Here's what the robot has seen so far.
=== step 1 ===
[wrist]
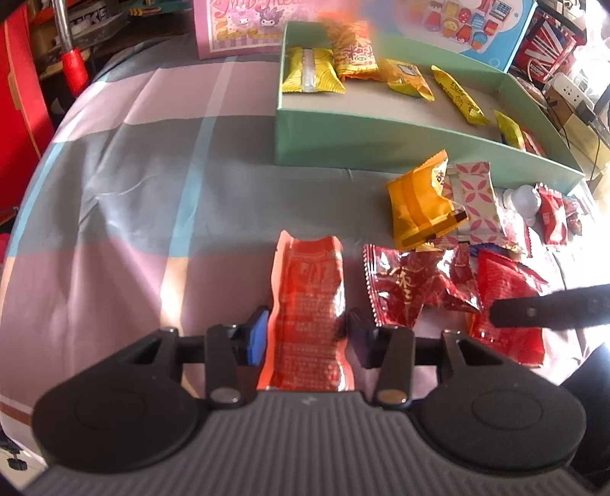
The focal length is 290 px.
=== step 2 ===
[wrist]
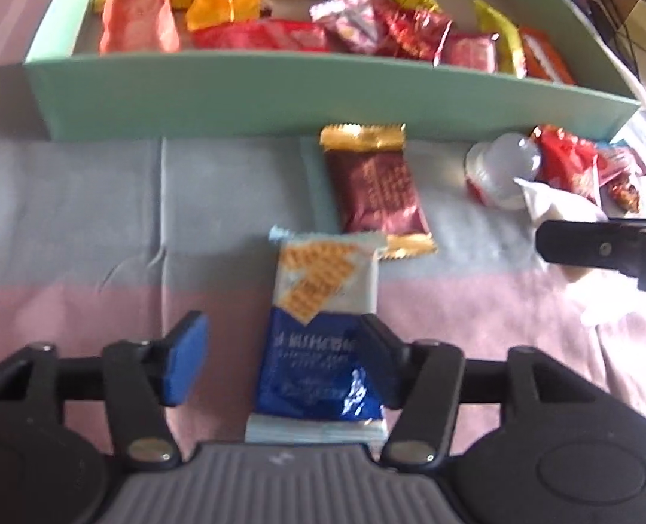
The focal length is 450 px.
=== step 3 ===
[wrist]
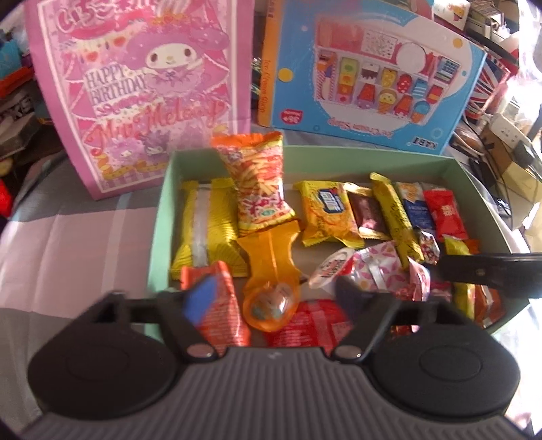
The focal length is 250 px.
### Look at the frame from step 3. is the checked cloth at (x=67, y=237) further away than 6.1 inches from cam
Yep

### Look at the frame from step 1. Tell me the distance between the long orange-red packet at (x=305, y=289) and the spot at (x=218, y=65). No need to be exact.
13 inches

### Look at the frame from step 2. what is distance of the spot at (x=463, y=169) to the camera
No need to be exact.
10 inches

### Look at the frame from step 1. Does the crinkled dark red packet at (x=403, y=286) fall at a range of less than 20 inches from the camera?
Yep

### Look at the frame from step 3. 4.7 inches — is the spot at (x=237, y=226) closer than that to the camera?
Nope

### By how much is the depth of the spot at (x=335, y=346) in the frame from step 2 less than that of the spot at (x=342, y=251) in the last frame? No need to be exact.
2 inches

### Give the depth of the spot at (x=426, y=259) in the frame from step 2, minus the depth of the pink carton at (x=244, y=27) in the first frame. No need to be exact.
-3 inches

